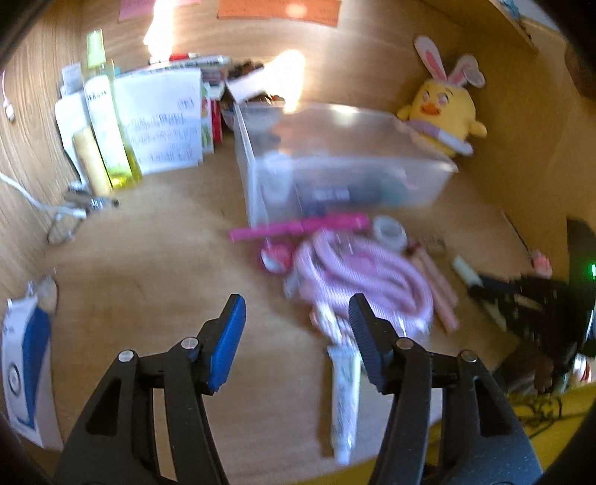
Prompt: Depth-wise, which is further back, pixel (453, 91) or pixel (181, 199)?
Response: Pixel (453, 91).

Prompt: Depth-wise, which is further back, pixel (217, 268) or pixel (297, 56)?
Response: Pixel (297, 56).

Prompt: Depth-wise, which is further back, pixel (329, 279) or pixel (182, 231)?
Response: Pixel (182, 231).

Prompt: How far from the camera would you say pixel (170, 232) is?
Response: 20 centimetres.

